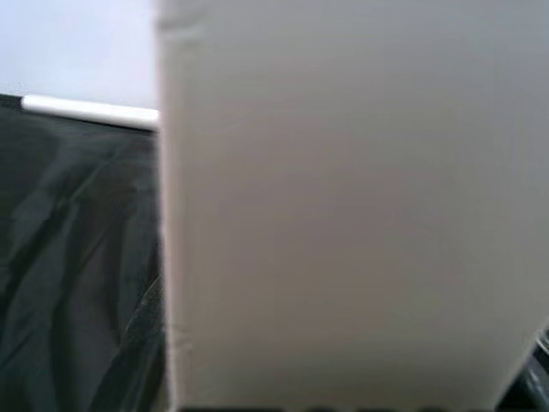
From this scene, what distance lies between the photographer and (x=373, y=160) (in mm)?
37

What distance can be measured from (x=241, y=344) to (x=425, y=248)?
29mm

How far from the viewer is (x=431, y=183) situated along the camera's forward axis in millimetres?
38

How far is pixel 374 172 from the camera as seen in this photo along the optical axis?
38 millimetres

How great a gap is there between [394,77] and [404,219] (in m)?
0.016

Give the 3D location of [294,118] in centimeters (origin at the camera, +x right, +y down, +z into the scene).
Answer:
(0.2, -0.8, 3.6)

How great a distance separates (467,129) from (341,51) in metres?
0.015

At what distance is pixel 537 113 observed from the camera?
0.035m

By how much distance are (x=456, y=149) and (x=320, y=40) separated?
1.8 cm

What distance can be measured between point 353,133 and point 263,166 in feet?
0.033

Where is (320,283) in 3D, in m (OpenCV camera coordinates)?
(0.006, 0.011, 0.045)

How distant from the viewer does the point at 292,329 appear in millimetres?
50

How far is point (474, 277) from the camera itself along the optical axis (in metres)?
0.044

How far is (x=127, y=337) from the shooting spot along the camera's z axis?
0.069m

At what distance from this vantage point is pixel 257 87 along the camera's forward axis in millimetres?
35

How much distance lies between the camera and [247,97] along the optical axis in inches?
1.40

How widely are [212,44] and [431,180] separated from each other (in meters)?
0.027

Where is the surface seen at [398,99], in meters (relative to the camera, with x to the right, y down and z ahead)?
(0.012, -0.010, 0.035)
